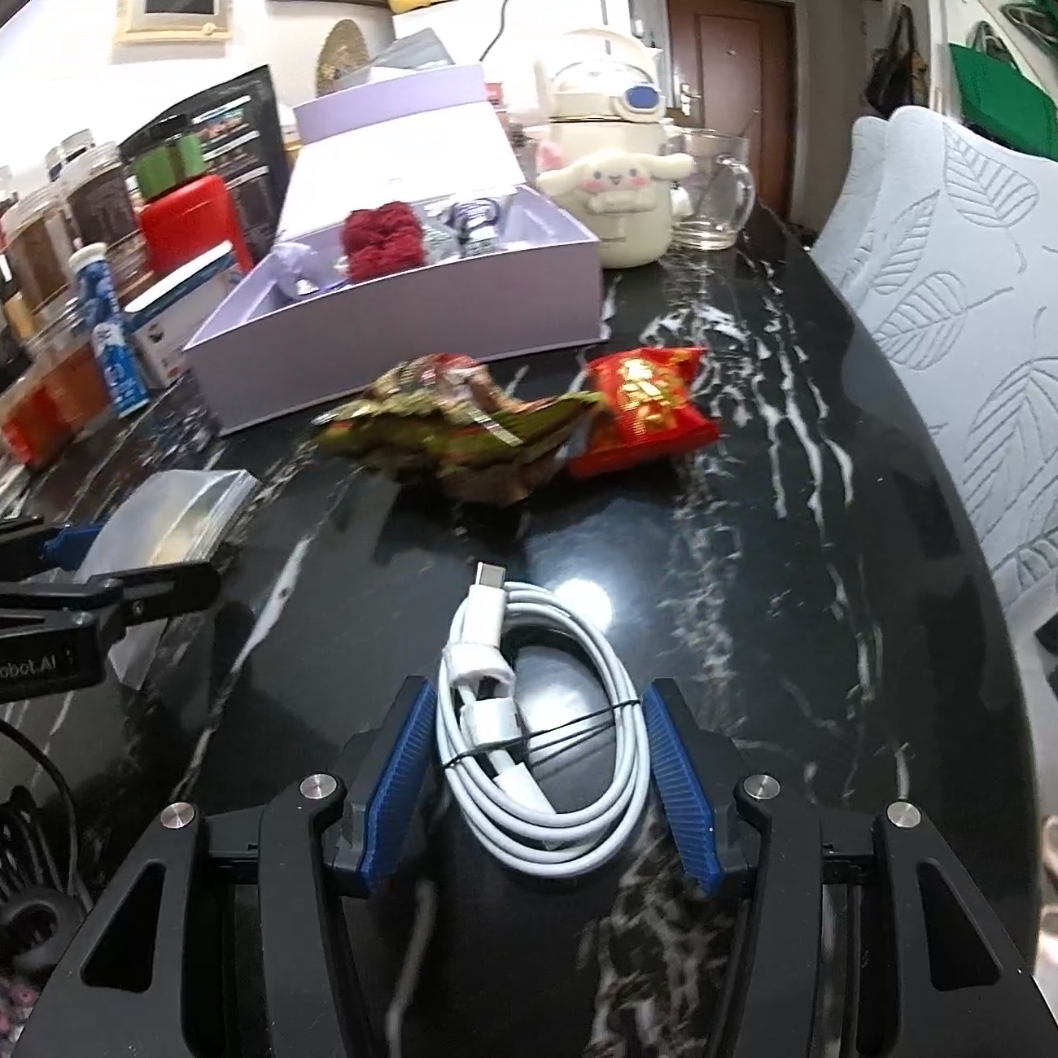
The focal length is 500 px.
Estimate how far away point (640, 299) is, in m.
0.29
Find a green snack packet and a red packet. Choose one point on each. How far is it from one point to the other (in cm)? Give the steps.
Green snack packet: pixel (461, 432), depth ≈ 14.6 cm
Red packet: pixel (644, 408), depth ≈ 16.9 cm
Difference in the image plane ≈ 6.2 cm
Depth difference = 16.9 − 14.6 = 2.3 cm
Straight-line distance = √(difference in the image plane² + depth difference²) = √(6.2² + 2.3²) = 6.6 cm
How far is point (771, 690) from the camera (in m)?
0.13
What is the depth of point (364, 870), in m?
0.06
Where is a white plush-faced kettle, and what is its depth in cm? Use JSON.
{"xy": [615, 182], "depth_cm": 25.0}
